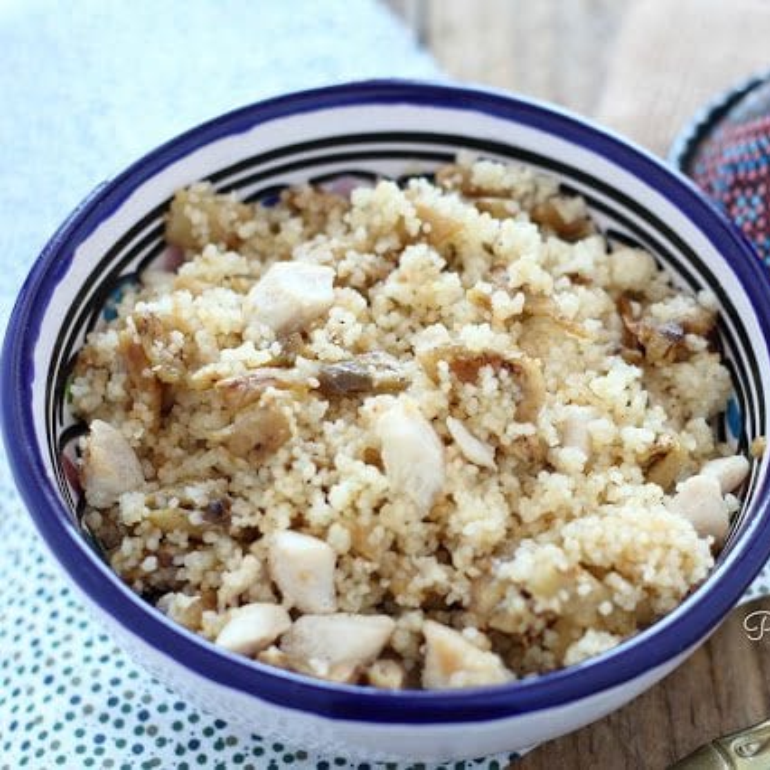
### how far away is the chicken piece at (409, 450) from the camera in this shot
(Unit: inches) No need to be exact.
18 inches.

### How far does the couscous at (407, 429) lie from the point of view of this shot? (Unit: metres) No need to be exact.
0.45 metres.

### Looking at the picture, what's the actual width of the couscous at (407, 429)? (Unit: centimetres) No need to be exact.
14 centimetres.

